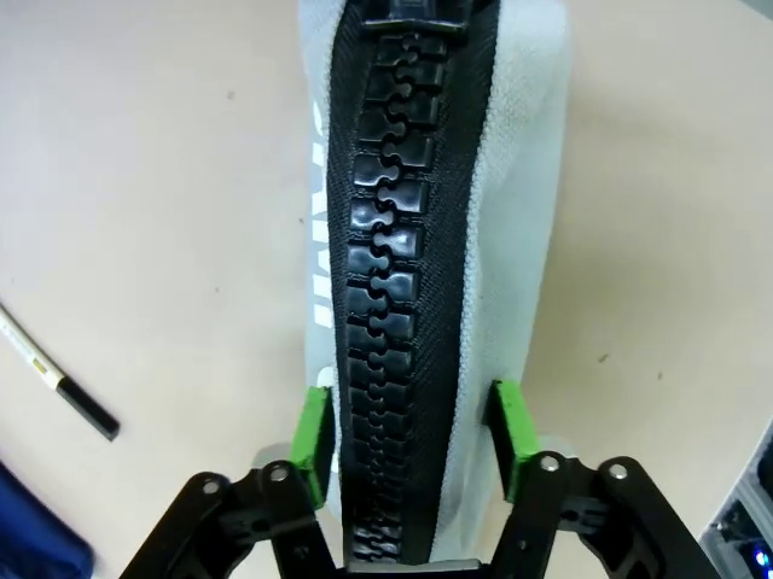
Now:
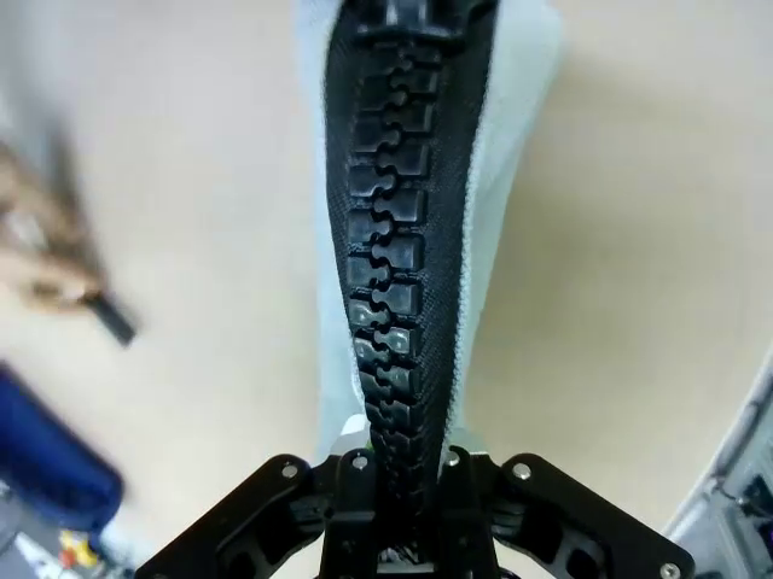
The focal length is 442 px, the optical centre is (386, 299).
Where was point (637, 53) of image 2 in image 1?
[655, 131]
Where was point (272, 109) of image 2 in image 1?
[232, 192]
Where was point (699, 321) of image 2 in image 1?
[699, 414]
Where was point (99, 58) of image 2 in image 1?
[45, 117]
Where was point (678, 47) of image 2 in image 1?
[699, 123]
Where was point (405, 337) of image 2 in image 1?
moved
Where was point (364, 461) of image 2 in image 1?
on the gripper
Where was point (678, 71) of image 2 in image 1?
[697, 151]
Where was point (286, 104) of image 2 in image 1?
[249, 187]
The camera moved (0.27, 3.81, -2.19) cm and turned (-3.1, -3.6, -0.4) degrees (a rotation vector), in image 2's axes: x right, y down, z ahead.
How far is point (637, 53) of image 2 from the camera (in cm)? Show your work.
Same point in image 1: (655, 131)
Lens distortion: too large to triangulate
Estimated depth ≈ 15.5 cm
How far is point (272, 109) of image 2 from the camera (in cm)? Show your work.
Same point in image 1: (232, 192)
Lens distortion: too large to triangulate
Estimated depth ≈ 19.8 cm
